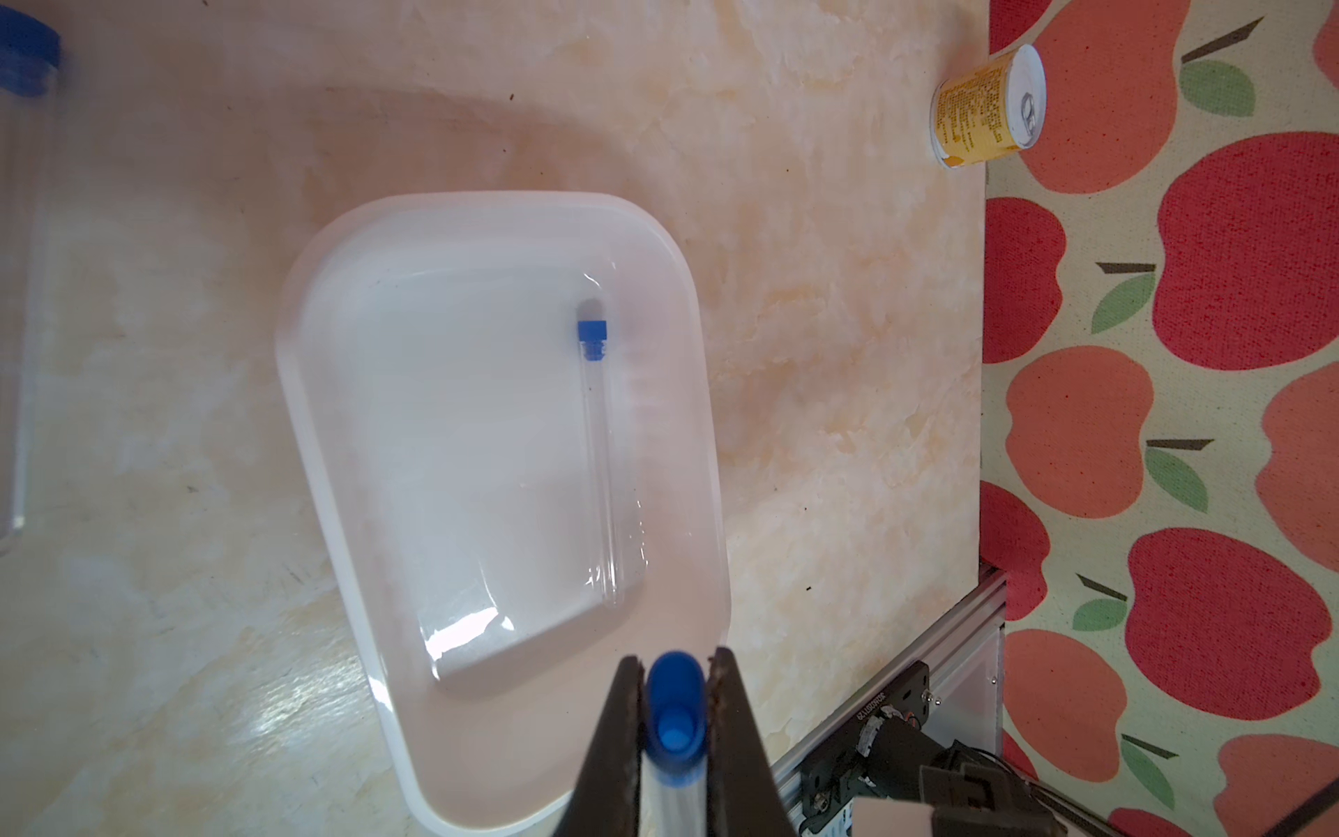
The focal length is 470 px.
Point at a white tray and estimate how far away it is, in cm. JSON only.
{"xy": [304, 405], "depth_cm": 14.6}
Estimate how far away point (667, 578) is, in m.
0.29
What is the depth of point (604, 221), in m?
0.21
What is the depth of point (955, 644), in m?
0.57
